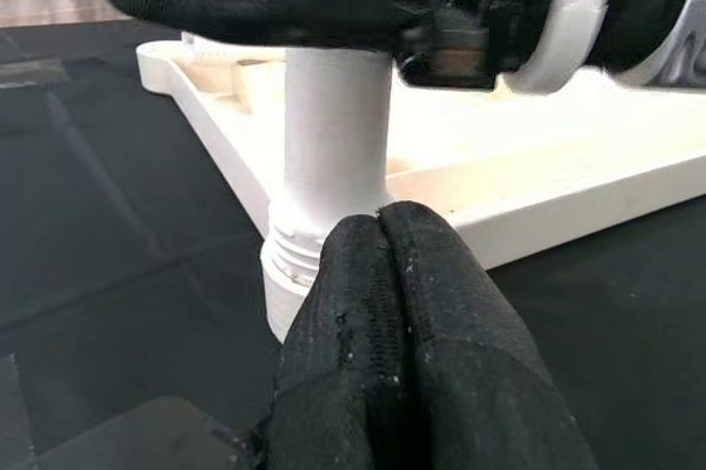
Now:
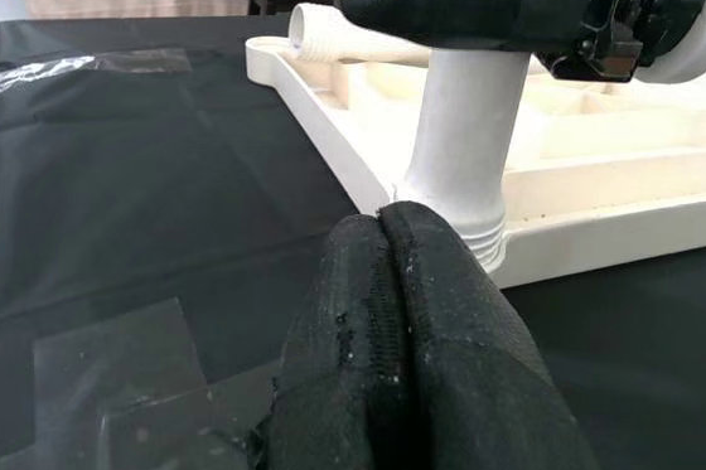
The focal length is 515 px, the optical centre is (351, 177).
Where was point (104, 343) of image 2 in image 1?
out of view
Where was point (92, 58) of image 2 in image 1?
out of view
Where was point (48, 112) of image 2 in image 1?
out of view
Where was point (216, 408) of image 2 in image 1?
out of view
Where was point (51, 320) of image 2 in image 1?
out of view
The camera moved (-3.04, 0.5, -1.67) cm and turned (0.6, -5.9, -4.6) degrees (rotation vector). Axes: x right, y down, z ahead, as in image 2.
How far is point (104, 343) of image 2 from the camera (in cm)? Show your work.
Match in image 1: out of view, so can't triangulate
Depth by eye ≈ 16.8 cm
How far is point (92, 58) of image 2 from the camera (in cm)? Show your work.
Match in image 1: out of view, so can't triangulate
Depth by eye ≈ 40.0 cm
